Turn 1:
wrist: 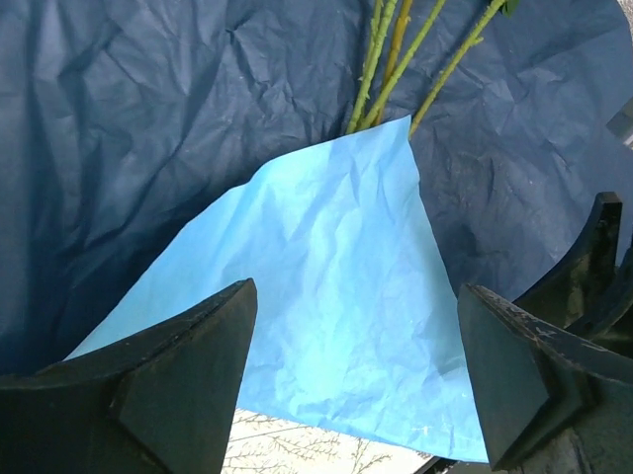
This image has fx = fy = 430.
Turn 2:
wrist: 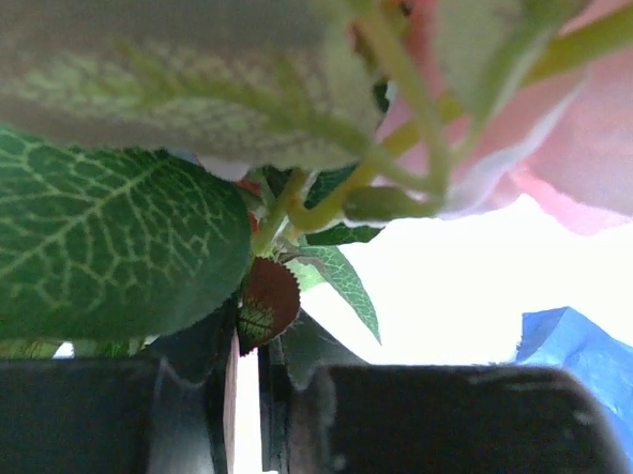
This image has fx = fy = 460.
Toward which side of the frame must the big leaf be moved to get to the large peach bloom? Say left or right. right
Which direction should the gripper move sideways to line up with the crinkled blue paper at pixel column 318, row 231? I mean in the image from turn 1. left
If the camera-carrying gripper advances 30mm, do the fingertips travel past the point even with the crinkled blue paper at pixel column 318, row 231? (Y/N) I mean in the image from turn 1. N.
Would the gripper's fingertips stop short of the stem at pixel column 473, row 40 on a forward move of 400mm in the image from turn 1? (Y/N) N.
